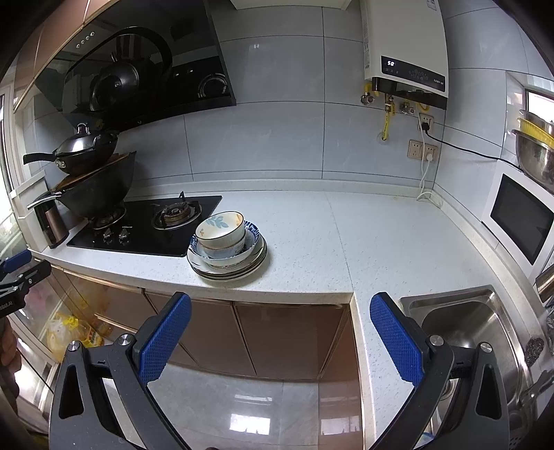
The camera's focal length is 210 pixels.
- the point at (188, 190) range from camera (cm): 96
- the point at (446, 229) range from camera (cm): 65
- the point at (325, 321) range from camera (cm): 53
